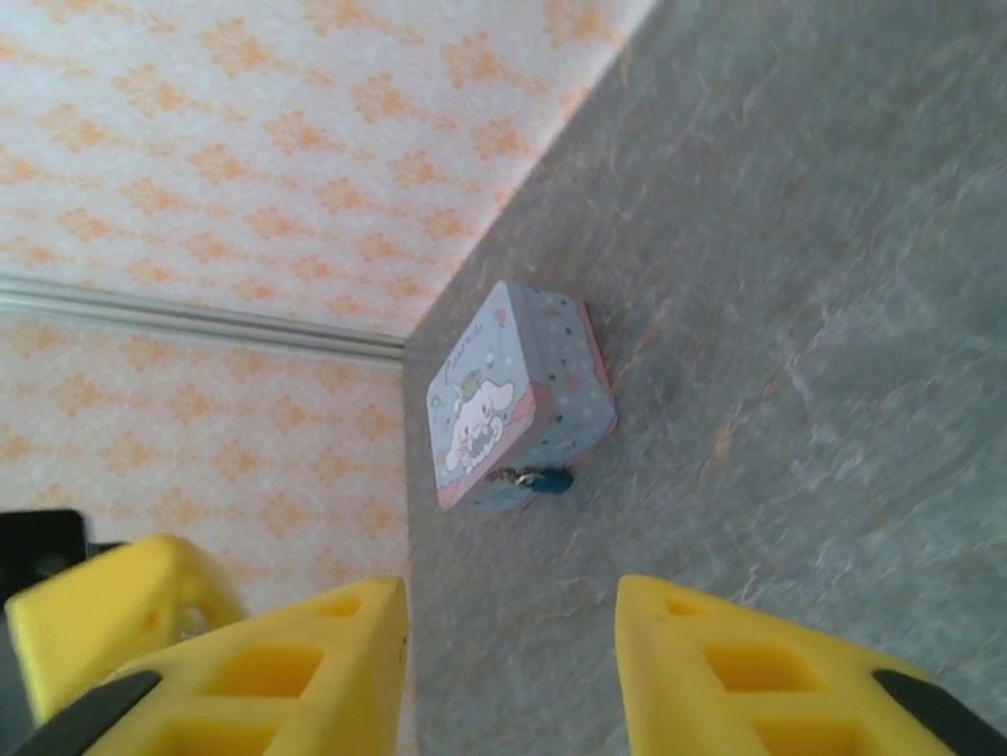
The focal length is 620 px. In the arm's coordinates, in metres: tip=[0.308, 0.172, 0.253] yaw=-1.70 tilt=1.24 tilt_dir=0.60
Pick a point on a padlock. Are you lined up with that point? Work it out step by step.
Padlock: pixel (551, 482)
Where the gripper would land if it went straight down: right of the image
Error right in the image ≈ -0.334 m
Error up in the image ≈ 0.082 m
Image right, in the arm's axes = (cos(yaw), sin(yaw)) = (cos(-1.70), sin(-1.70)) = (-0.129, -0.992)
Image up, in the arm's axes = (-sin(yaw), cos(yaw)) = (0.992, -0.129)
Move = error right * image right + error up * image up = -0.334 * (-0.129, -0.992) + 0.082 * (0.992, -0.129) = (0.124, 0.321) m
Goal = tip + move = (0.308, 0.172) + (0.124, 0.321) = (0.432, 0.493) m
Distance to move = sqrt(0.124^2 + 0.321^2) = 0.344 m
Lined up (within 0.02 m)? 0.344 >= 0.02, so no
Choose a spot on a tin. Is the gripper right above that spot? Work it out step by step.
Tin: pixel (520, 394)
Where the gripper would land if it went straight down: right of the image
Error right in the image ≈ -0.278 m
Error up in the image ≈ 0.131 m
Image right, in the arm's axes = (cos(yaw), sin(yaw)) = (cos(-1.70), sin(-1.70)) = (-0.129, -0.992)
Image up, in the arm's axes = (-sin(yaw), cos(yaw)) = (0.992, -0.129)
Move = error right * image right + error up * image up = -0.278 * (-0.129, -0.992) + 0.131 * (0.992, -0.129) = (0.166, 0.259) m
Goal = tip + move = (0.308, 0.172) + (0.166, 0.259) = (0.474, 0.431) m
Distance to move = sqrt(0.166^2 + 0.259^2) = 0.308 m
Lined up (within 0.02 m)? 0.308 >= 0.02, so no
